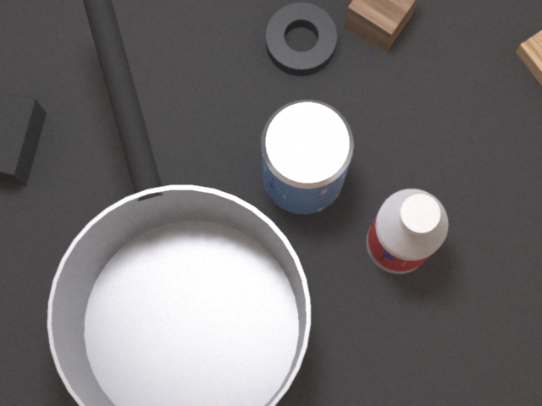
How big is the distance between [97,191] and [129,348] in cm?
14.5

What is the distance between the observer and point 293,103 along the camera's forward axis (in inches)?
29.35

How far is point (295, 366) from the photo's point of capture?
0.694 metres

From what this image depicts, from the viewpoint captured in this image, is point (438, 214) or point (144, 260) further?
point (144, 260)

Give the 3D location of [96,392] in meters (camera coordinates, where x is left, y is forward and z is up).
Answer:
(0.145, 0.766, -0.157)

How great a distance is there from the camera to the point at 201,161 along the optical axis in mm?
847

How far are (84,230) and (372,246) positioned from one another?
0.245m

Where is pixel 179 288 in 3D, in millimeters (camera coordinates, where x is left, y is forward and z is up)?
(81, 818, -76)

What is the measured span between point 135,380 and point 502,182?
373mm

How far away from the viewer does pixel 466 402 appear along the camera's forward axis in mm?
801

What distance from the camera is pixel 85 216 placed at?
0.836 m

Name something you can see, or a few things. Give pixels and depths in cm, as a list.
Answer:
- pot (173, 283): 81.9 cm

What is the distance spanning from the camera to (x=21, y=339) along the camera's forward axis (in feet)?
2.667

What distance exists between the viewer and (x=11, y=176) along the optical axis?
0.809m

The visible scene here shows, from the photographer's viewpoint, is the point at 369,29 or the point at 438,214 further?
the point at 369,29

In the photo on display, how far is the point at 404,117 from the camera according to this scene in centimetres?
85.6

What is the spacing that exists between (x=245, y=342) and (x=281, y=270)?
0.233 ft
